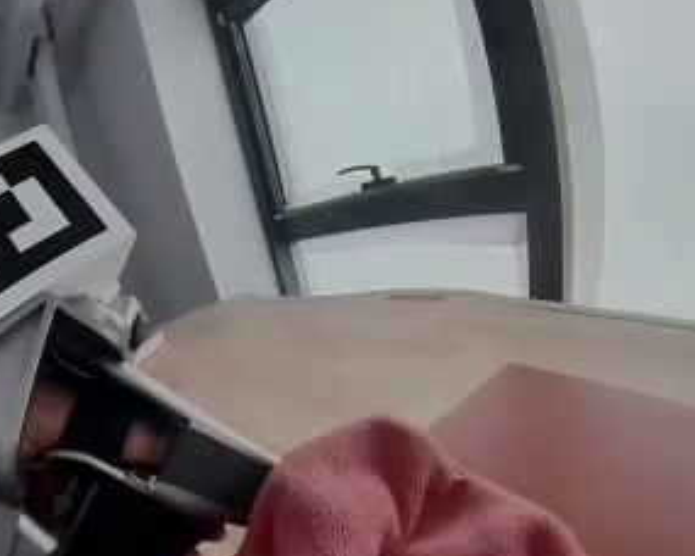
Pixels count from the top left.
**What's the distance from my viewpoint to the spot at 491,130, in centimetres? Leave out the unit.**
90.6

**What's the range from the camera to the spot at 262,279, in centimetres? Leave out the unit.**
136.7

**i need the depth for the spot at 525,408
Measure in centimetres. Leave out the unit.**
20.2

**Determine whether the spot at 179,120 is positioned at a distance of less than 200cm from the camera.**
Yes

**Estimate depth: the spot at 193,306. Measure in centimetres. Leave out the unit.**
141.0

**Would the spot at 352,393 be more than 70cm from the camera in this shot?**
No

